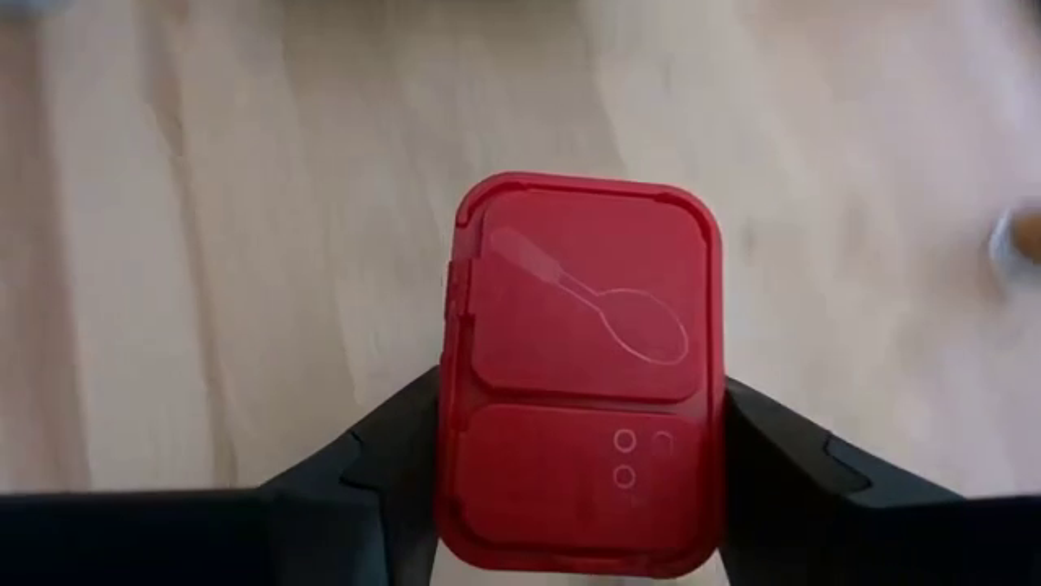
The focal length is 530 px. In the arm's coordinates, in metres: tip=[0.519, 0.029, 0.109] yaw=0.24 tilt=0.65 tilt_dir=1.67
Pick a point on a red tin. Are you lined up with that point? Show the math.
Red tin: pixel (581, 391)
Where the gripper would land if lowered vertically: (573, 384)
Gap right in the picture ≈ -0.004 m
Gap up in the picture ≈ -0.004 m
Picture right, in the arm's axes = (cos(yaw), sin(yaw)) = (cos(0.24), sin(0.24)) = (0.971, 0.238)
Picture up, in the arm's axes = (-sin(yaw), cos(yaw)) = (-0.238, 0.971)
Move = gap right × picture right + gap up × picture up = -0.004 × (0.971, 0.238) + (-0.004) × (-0.238, 0.971) = (-0.003, -0.005) m
New position = tip + move = (0.519, 0.029) + (-0.003, -0.005) = (0.516, 0.024) m
Distance to move = √((-0.003)² + (-0.005)²) = 0.006 m
Lined up (within 0.02 m)? 0.006 < 0.02, so yes
